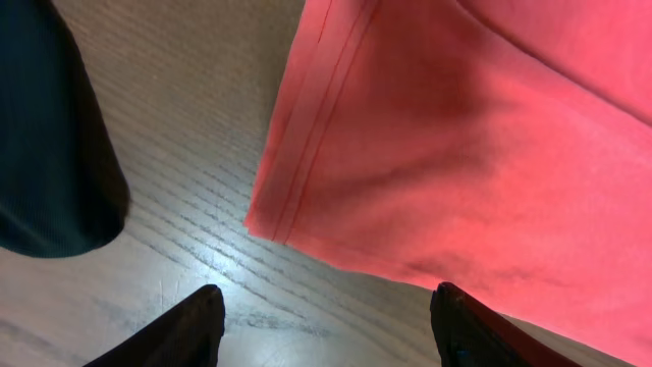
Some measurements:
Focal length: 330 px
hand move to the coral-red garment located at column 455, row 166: 2.8 inches to the right / 0.0 inches up / 3.8 inches forward
